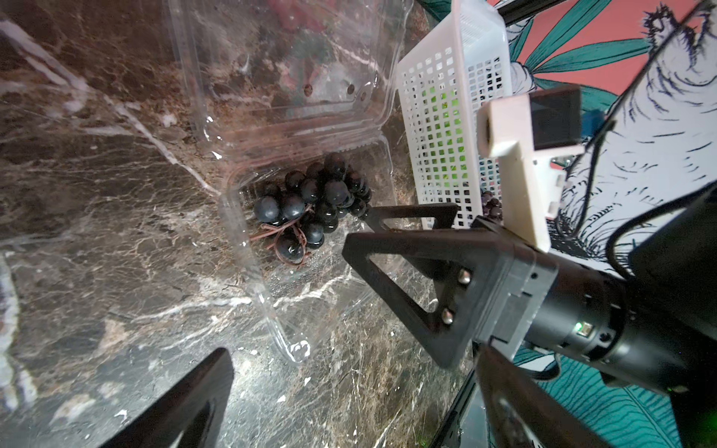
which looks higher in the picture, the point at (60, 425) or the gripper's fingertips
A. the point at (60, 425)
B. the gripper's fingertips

B. the gripper's fingertips

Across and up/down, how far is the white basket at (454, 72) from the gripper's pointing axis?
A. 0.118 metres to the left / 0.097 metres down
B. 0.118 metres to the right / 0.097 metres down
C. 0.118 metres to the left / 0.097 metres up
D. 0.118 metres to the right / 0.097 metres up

D. 0.118 metres to the right / 0.097 metres up

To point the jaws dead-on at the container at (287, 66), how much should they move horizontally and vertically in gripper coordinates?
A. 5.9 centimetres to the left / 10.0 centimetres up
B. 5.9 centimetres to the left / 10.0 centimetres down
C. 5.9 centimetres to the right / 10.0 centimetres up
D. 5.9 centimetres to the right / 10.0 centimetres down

A. 5.9 centimetres to the left / 10.0 centimetres up

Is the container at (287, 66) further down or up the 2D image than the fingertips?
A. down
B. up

B. up

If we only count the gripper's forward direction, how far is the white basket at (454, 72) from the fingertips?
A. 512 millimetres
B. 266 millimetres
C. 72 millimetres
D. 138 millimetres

B. 266 millimetres

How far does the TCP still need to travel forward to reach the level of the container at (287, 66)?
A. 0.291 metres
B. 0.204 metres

B. 0.204 metres

